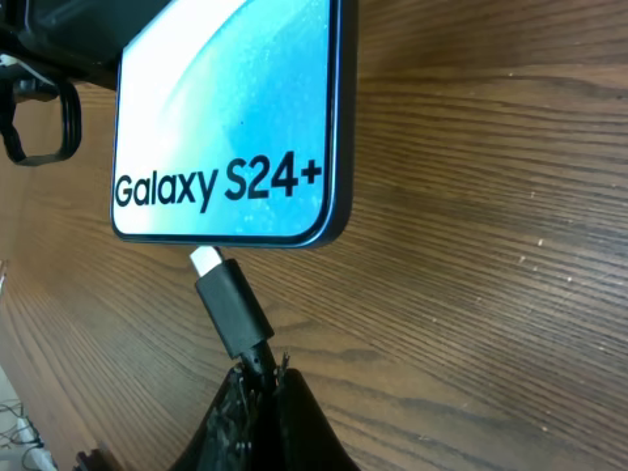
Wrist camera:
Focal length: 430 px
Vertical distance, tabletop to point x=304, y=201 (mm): 161
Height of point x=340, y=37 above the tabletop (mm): 163
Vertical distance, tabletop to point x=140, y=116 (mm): 167
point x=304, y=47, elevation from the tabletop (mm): 165
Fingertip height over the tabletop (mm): 144
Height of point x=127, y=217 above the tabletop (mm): 164
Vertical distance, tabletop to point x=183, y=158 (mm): 164
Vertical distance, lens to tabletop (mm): 220
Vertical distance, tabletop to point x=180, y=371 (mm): 0
